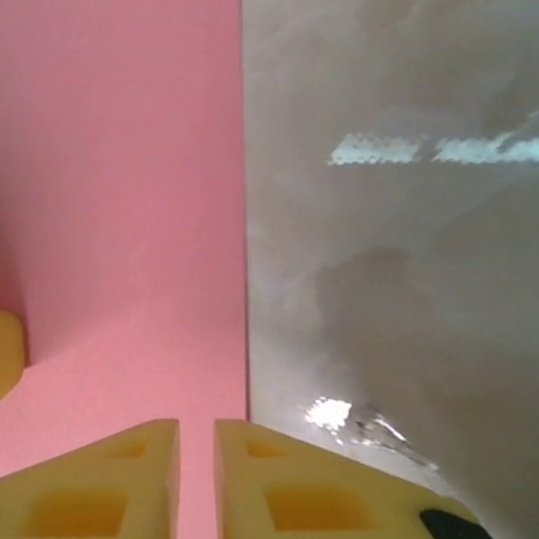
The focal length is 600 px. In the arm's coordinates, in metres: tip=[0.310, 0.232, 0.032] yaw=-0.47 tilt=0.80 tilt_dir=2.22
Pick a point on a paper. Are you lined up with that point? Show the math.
Paper: at (76, 126)
Spot straight below the gripper: (286, 398)
Offset right in the image ≈ -0.052 m
Offset up in the image ≈ 0.051 m
Image right, in the arm's axes = (cos(yaw), sin(yaw)) = (cos(-0.47), sin(-0.47)) = (0.892, -0.453)
Image up, in the arm's axes = (-sin(yaw), cos(yaw)) = (0.453, 0.892)
Move = offset right × image right + offset up × image up = -0.052 × (0.892, -0.453) + 0.051 × (0.453, 0.892) = (-0.023, 0.069) m
Goal = tip + move = (0.310, 0.232) + (-0.023, 0.069) = (0.287, 0.301) m
Distance to move = √((-0.023)² + 0.069²) = 0.073 m
Lined up (within 0.02 m)? 0.073 ≥ 0.02, so no
